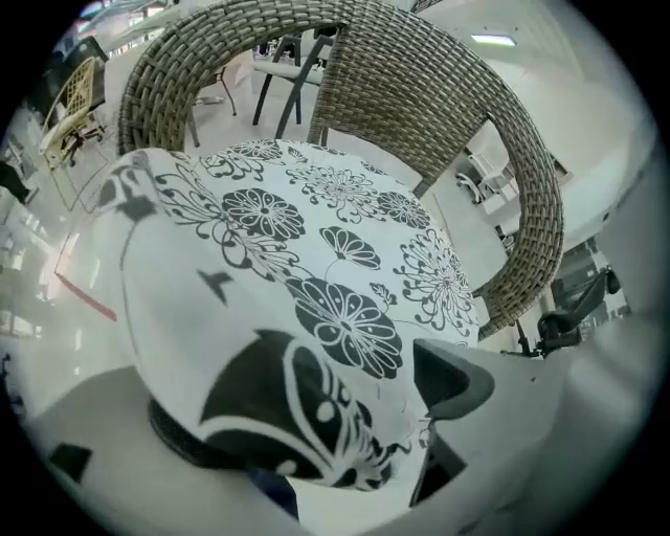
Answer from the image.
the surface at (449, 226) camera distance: 101 centimeters
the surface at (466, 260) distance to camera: 93 centimeters
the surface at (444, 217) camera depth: 103 centimeters
